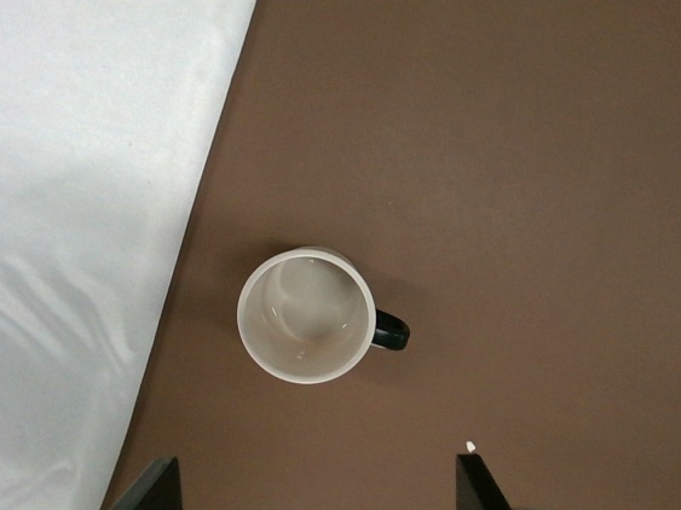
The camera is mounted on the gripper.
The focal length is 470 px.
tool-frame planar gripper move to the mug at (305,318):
left by 26 millimeters / up by 8 millimeters
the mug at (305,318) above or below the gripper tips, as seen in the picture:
above
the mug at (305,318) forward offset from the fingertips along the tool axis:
246 millimeters
